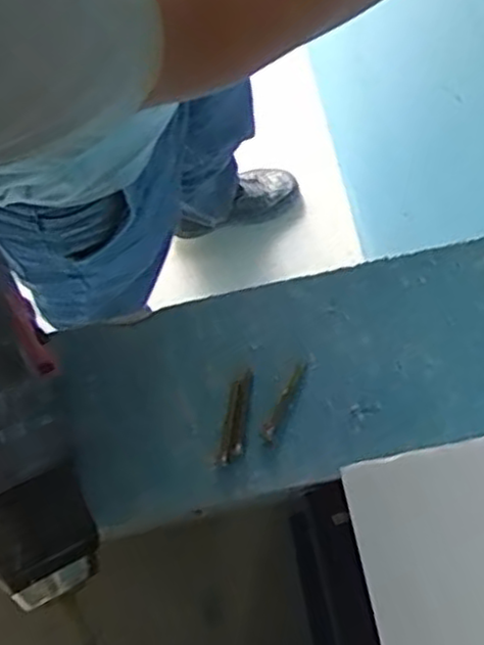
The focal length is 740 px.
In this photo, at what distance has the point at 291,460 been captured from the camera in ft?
1.06

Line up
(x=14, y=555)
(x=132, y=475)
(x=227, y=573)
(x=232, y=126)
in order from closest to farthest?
1. (x=14, y=555)
2. (x=132, y=475)
3. (x=232, y=126)
4. (x=227, y=573)

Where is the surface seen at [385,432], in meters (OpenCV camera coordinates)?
(0.062, 0.048, 0.322)

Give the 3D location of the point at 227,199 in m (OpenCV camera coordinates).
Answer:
(-0.026, -0.220, 1.311)

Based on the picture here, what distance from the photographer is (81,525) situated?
11.31 inches

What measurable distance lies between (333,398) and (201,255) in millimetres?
1090

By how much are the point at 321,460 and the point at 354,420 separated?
2.3 centimetres

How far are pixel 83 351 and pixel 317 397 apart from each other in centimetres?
10.8

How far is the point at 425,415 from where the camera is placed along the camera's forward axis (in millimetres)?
323

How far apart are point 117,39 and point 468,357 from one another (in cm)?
20.2

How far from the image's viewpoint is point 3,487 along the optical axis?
0.28 metres

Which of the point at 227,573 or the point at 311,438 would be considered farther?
the point at 227,573

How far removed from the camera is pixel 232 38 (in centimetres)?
34.7

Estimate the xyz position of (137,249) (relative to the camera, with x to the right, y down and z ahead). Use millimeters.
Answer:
(-111, -77, 778)

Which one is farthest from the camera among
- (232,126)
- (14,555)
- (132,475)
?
(232,126)

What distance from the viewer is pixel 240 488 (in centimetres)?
32.1

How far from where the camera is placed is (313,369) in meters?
0.33

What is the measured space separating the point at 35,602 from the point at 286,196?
121.9 centimetres

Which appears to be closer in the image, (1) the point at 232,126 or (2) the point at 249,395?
(2) the point at 249,395

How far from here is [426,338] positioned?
0.33 m

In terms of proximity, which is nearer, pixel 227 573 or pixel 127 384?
pixel 127 384

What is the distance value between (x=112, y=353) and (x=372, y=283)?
0.12 metres

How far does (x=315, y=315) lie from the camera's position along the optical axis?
33.7 centimetres
